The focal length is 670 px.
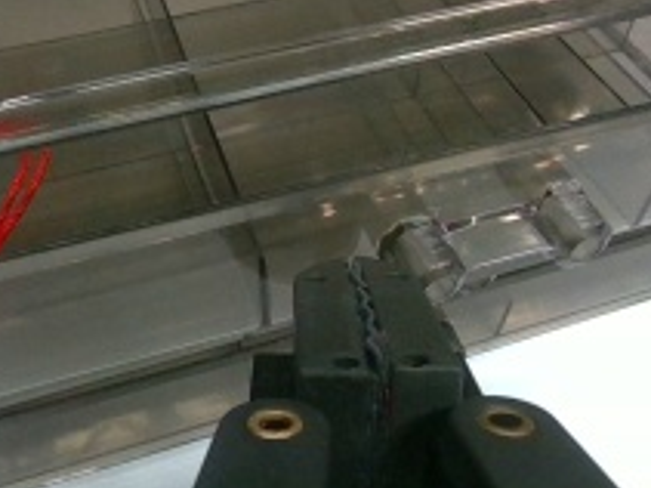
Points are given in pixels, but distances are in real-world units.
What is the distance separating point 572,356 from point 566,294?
2.1 cm

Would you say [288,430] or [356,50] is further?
[356,50]

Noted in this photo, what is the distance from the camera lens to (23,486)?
0.160 metres

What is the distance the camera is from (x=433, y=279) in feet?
0.345

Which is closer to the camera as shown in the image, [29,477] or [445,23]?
[445,23]

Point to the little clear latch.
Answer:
(498, 239)

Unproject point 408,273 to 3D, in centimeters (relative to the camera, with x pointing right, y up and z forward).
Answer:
(1.2, -0.4, 9.8)

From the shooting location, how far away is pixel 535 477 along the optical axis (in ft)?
0.210

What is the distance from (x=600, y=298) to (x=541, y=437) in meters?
0.136

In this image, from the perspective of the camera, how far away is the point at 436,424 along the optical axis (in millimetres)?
77

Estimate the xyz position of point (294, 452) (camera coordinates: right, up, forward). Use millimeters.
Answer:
(-3, -21, 66)

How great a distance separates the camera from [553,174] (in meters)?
0.109

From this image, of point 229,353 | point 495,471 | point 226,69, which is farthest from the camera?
point 229,353

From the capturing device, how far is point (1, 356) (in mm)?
91

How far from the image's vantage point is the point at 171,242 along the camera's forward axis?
9.0 cm

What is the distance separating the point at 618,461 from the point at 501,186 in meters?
0.106

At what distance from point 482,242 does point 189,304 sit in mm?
47

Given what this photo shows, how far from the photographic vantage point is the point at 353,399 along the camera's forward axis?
7.5 centimetres
